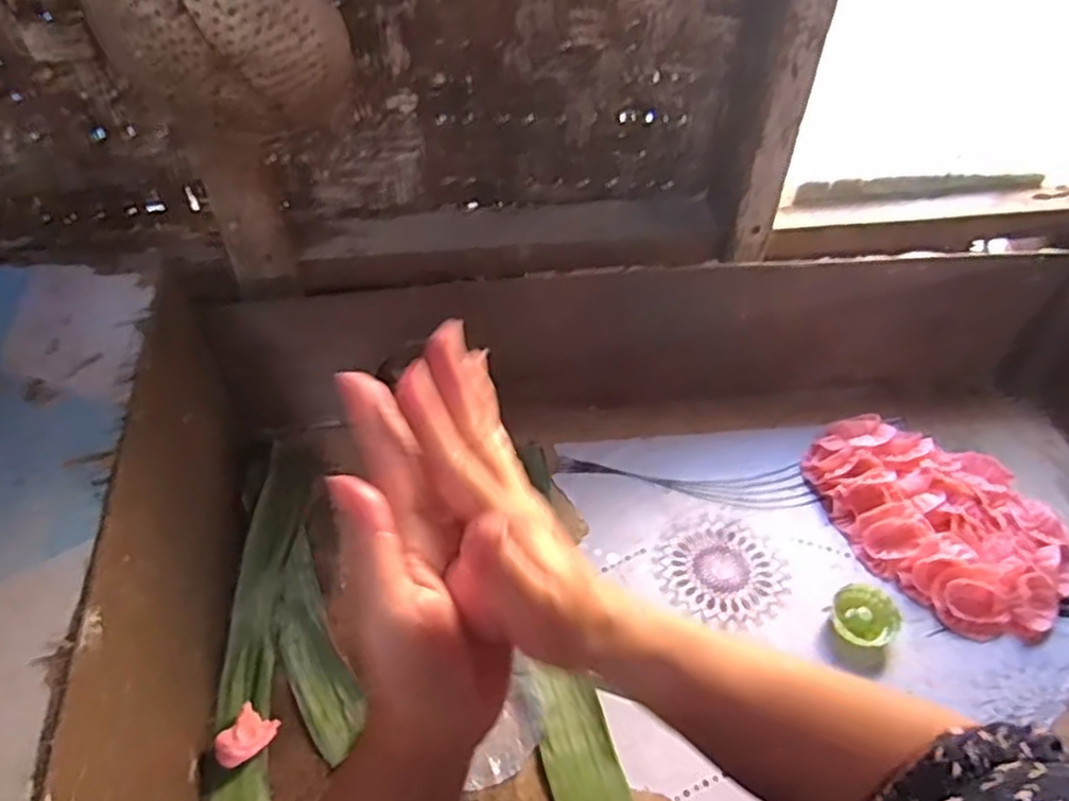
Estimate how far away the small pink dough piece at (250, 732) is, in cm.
62.7
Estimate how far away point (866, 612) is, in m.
0.68
